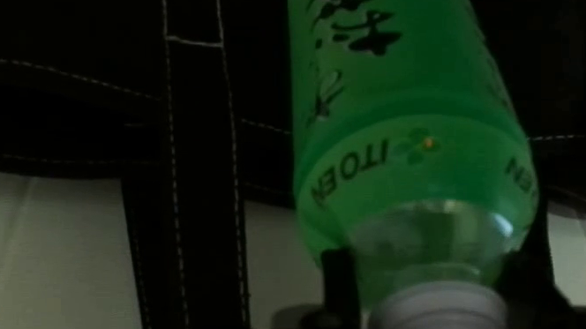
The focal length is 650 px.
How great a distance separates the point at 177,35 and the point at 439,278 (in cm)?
18.8

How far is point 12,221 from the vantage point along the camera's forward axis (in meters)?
0.33

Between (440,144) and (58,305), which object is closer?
(440,144)

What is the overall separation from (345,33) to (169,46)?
4.69 inches

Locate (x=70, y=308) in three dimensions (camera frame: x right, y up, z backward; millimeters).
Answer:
(-105, -68, -302)

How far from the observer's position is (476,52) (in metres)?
0.19

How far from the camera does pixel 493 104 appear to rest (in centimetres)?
17.1

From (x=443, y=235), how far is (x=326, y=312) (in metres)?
0.04

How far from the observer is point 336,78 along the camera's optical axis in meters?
0.18

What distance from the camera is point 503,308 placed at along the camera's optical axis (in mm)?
146

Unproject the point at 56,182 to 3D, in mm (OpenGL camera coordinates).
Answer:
(-126, -10, -348)

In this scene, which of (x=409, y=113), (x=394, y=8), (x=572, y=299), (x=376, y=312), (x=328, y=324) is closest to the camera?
(x=328, y=324)

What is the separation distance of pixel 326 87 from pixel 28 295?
0.20 m

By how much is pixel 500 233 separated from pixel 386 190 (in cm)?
3.0

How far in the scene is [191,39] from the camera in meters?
0.29

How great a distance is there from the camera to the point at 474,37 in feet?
0.63

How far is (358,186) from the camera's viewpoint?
162 millimetres

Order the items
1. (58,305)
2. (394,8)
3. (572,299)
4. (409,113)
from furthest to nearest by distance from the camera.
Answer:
(572,299) > (58,305) > (394,8) > (409,113)

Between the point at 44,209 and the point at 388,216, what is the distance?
0.23 meters

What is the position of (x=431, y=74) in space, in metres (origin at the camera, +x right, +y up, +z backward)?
(0.036, 0.023, -0.173)

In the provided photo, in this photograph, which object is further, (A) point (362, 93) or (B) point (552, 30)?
(B) point (552, 30)

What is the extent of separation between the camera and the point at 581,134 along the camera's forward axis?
1.024 feet
